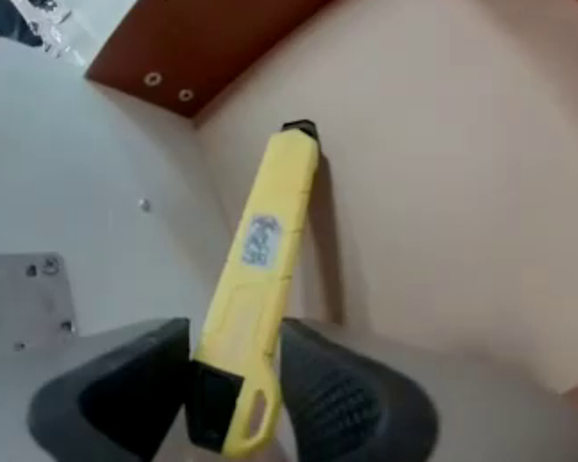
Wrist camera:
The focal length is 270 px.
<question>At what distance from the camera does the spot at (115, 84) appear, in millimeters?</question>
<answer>Somewhere near 137 mm.</answer>
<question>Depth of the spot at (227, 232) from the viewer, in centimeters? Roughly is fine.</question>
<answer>That's 19 cm.</answer>
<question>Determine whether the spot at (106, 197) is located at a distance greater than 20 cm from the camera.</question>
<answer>nope</answer>
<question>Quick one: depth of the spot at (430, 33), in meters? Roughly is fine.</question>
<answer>I'd estimate 0.13 m.</answer>
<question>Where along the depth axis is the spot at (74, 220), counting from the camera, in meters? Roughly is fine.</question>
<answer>Somewhere near 0.10 m.</answer>
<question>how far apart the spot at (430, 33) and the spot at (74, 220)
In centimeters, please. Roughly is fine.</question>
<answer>It comes to 21 cm.</answer>
